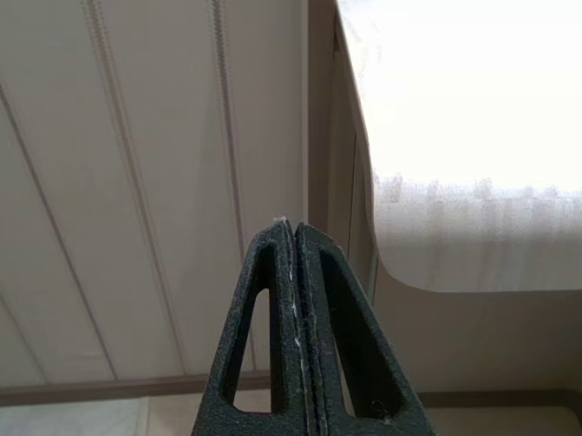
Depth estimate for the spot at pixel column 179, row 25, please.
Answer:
Estimated at 0.603 m.
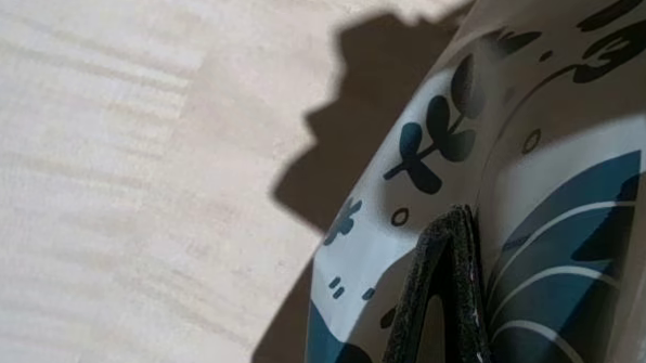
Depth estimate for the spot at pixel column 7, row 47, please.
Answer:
Estimated at 0.252 m.
